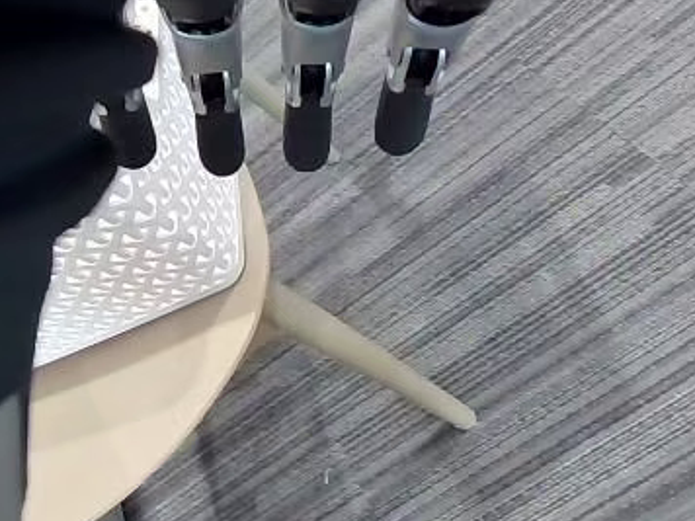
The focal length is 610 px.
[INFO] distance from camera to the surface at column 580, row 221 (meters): 0.687
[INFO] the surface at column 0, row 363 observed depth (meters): 0.059
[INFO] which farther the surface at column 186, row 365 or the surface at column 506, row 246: surface at column 506, row 246
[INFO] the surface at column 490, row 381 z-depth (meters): 0.661
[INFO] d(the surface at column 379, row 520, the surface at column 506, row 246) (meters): 0.316
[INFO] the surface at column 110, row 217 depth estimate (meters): 0.276
